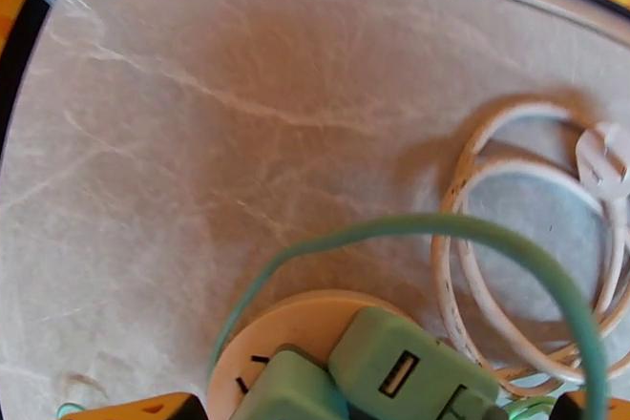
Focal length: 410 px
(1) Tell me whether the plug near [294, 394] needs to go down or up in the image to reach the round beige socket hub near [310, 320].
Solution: up
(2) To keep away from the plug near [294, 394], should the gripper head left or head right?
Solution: right
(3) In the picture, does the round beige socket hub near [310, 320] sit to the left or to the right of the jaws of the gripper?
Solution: left
